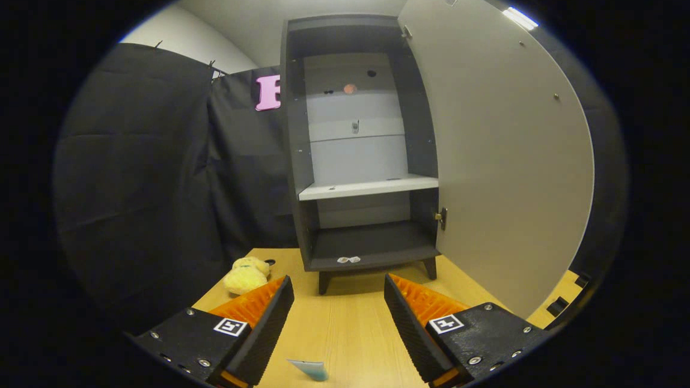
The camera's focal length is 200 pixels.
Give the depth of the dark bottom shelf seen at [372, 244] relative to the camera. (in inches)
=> Around 19.3 in.
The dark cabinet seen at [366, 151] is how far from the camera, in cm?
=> Roughly 66.6 cm.
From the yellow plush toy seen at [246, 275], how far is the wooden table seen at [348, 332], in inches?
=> Just about 12.1 in.
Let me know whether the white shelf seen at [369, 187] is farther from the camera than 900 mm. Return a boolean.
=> false
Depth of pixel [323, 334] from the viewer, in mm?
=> Looks like 300 mm.
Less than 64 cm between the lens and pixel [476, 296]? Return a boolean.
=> true
